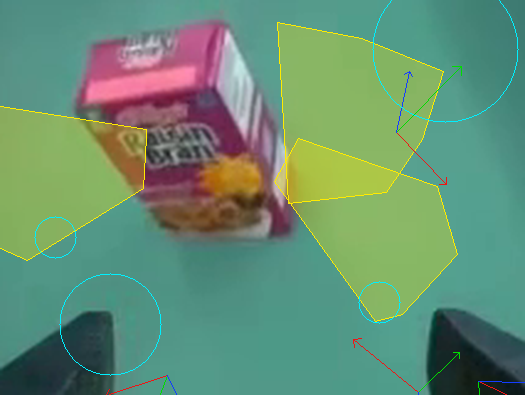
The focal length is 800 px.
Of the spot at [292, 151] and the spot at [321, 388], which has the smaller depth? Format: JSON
{"result": "spot at [321, 388]"}
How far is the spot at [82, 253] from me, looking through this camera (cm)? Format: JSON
{"result_cm": 46.7}
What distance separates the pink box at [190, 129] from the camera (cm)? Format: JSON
{"result_cm": 36.6}
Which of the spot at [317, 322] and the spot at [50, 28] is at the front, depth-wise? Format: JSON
{"result": "spot at [317, 322]"}
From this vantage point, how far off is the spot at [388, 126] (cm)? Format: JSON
{"result_cm": 43.7}
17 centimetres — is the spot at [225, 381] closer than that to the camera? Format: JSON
{"result": false}
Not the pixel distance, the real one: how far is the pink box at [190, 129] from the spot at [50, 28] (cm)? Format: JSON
{"result_cm": 28.2}
